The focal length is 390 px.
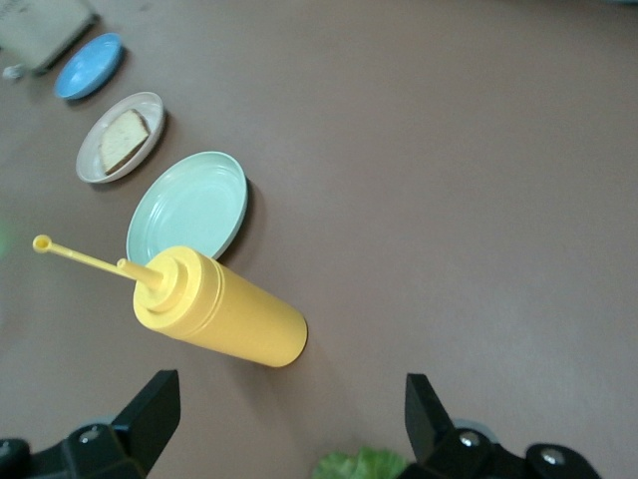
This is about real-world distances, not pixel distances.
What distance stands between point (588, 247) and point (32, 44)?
1.318m

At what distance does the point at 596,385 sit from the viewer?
10.72 inches

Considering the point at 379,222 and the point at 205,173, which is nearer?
the point at 379,222

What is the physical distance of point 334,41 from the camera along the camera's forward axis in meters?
0.583

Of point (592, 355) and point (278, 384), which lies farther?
point (278, 384)

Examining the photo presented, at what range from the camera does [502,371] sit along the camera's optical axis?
301mm

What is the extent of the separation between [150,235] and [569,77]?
545mm

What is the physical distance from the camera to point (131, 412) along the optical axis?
11.8 cm

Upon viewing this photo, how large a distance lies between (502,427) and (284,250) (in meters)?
0.271

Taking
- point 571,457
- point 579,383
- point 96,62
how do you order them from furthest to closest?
point 96,62 > point 579,383 > point 571,457

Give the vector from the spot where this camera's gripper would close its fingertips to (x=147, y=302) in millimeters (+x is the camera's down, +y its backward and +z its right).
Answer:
(-19, -92, -105)

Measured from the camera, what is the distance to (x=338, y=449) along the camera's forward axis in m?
0.327

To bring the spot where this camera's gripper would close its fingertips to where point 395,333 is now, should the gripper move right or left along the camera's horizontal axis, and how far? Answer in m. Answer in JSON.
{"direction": "right", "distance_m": 0.078}

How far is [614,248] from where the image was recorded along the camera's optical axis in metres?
0.305

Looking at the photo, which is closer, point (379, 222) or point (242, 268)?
point (379, 222)

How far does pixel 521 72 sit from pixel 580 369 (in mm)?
310

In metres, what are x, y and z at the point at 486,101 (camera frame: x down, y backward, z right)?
(-0.153, -0.418, 0.181)

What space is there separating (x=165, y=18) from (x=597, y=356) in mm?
1030

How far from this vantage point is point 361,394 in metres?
0.339

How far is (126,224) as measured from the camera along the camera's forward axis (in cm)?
59.8

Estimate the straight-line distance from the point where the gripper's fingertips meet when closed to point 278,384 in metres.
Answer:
0.228

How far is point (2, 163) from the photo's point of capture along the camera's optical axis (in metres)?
0.915

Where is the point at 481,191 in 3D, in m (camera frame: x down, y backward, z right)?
(-0.049, -0.374, 0.156)

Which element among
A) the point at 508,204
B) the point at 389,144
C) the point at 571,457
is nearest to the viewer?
the point at 571,457

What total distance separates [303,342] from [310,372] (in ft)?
0.094

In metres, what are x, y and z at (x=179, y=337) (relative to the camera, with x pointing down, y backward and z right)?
(0.068, -0.269, -0.099)

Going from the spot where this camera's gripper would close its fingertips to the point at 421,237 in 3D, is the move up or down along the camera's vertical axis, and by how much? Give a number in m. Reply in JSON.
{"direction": "up", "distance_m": 0.064}
